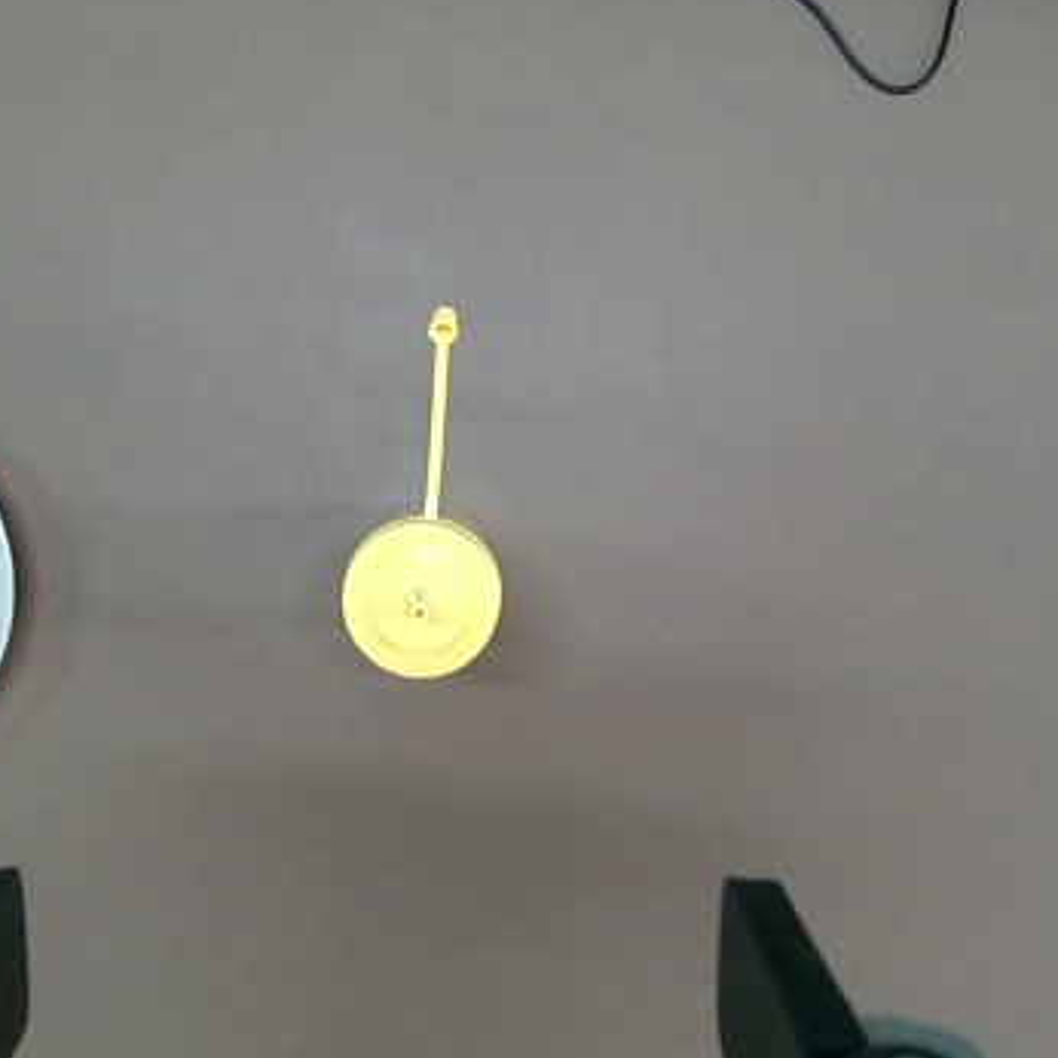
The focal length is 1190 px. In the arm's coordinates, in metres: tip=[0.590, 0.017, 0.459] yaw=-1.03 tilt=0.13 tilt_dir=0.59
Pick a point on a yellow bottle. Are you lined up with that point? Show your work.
Yellow bottle: pixel (417, 597)
Where the gripper would land: (431, 640)
Gap right in the picture ≈ -0.005 m
Gap up in the picture ≈ 0.017 m
Picture right, in the arm's axes = (cos(yaw), sin(yaw)) = (cos(-1.03), sin(-1.03)) = (0.515, -0.857)
Picture up, in the arm's axes = (-sin(yaw), cos(yaw)) = (0.857, 0.515)
Move = gap right · picture right + gap up · picture up = -0.005 · (0.515, -0.857) + 0.017 · (0.857, 0.515) = (0.012, 0.013) m
Target = tip + move = (0.590, 0.017) + (0.012, 0.013) = (0.602, 0.030) m
Distance to move = √(0.012² + 0.013²) = 0.018 m
Lined up (within 0.02 m)? 0.018 < 0.02, so yes
